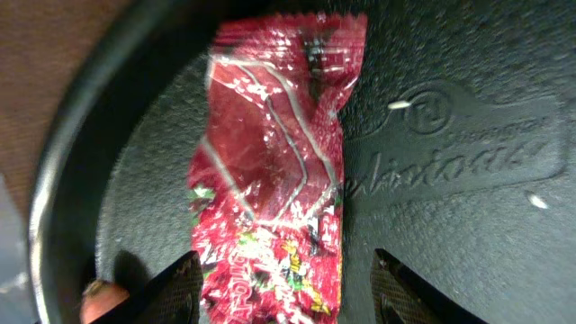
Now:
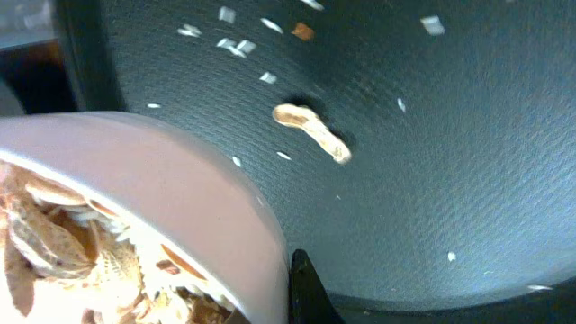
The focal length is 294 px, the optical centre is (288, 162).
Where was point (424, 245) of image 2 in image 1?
out of view
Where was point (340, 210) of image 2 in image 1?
out of view
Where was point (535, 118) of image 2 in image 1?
out of view
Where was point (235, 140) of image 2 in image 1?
out of view
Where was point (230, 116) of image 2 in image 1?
out of view
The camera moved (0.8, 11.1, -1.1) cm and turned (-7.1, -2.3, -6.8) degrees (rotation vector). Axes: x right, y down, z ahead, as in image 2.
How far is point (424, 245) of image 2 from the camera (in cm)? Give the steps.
Match in image 1: out of view, so can't triangulate
Depth ≈ 19.1 cm
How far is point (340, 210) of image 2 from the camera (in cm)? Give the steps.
Match in image 1: out of view, so can't triangulate
Depth ≈ 19.5 cm
